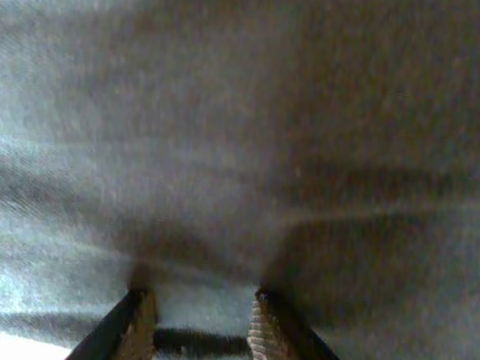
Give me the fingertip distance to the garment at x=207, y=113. 4.6 cm.
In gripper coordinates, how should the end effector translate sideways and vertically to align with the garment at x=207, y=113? Right 0.1 cm, then up 4.5 cm.
